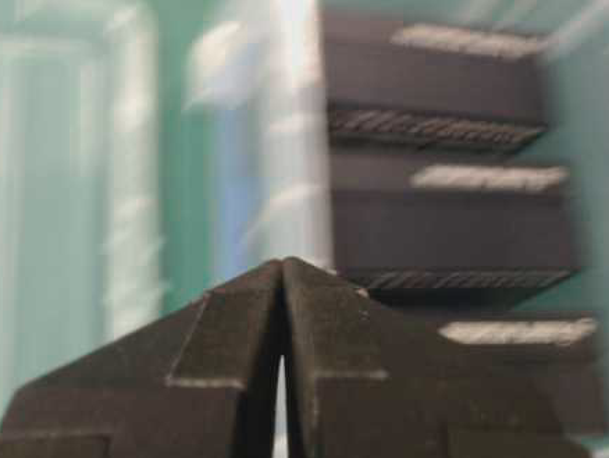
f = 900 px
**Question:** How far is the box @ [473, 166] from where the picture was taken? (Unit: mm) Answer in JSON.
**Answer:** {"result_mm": 435}

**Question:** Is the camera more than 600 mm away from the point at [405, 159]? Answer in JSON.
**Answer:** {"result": false}

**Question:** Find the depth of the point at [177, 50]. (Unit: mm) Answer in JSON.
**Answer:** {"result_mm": 546}

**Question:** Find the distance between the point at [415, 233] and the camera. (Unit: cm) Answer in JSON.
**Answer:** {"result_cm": 41.1}

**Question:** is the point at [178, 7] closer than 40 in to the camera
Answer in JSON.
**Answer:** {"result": true}

